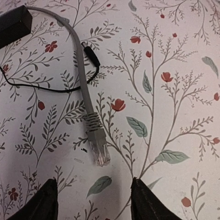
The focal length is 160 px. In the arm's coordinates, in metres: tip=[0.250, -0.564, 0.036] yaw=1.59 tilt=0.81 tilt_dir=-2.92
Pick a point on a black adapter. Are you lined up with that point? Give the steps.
Black adapter: pixel (9, 26)
Spot straight below the gripper: (102, 180)
Gap right in the image ≈ -0.124 m
Gap up in the image ≈ 0.188 m
Image right, in the arm's axes = (cos(yaw), sin(yaw)) = (cos(1.59), sin(1.59)) = (-0.019, 1.000)
Image up, in the arm's axes = (-sin(yaw), cos(yaw)) = (-1.000, -0.019)
Move = gap right × image right + gap up × image up = -0.124 × (-0.019, 1.000) + 0.188 × (-1.000, -0.019) = (-0.186, -0.128) m
Target = tip + move = (0.250, -0.564) + (-0.186, -0.128) = (0.064, -0.692) m
Length of the move = √((-0.186)² + (-0.128)²) = 0.226 m
Lined up (within 0.02 m)? 0.226 ≥ 0.02, so no
